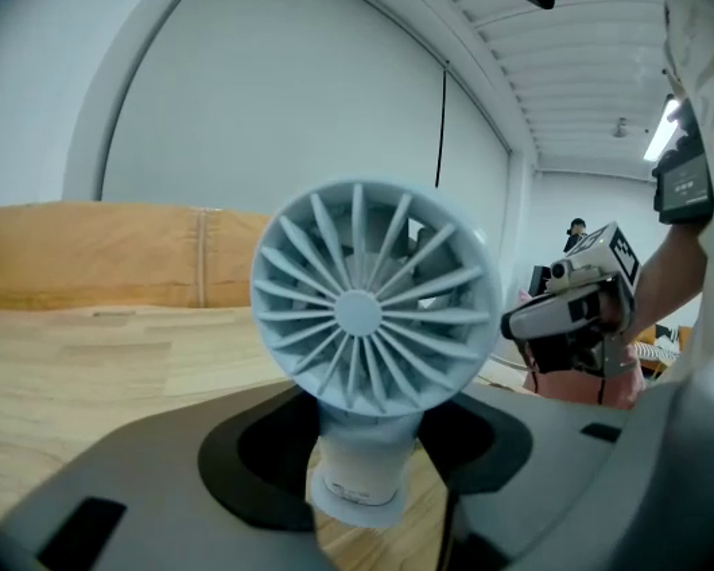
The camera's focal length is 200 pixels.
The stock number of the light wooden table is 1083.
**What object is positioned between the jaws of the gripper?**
A small pale blue fan.

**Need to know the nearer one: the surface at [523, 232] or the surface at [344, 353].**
The surface at [344, 353] is closest.

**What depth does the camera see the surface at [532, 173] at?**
Its depth is about 242.2cm.

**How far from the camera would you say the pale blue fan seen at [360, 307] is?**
The pale blue fan seen at [360, 307] sits about 5.8cm away.

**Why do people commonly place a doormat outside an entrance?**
People use a doormat so that dirt and moisture can be wiped from shoes before entering.

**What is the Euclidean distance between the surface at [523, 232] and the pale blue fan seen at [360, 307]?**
Somewhere around 338.5cm.

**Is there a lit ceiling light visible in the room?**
Yes, a bright light is visible on the ceiling at the upper right.

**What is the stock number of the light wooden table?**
1083.

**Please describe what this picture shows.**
A wide-angle view from a gripper shows a pale blue fan between its dark-padded jaws above a light wooden surface, with a person's arm and another handheld device on the right in a white room.

